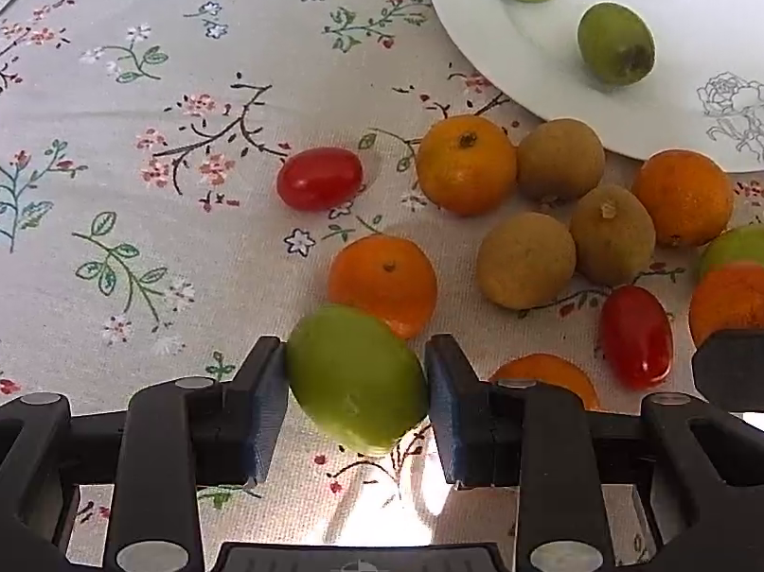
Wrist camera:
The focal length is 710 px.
Query: The green fruit seen at (352, 372) stays put while the flowery cloth seen at (10, 184) is moved to it. Is that move closer to the camera or farther from the camera? Format: JSON
Result: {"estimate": "closer"}
Query: right or left: where does the white plate seen at (757, 82) have to go to get to the flowery cloth seen at (10, 184)? Format: JSON
Result: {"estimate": "left"}
Query: Is the width of the green fruit seen at (352, 372) greater than 2 centimetres? Format: JSON
Result: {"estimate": true}
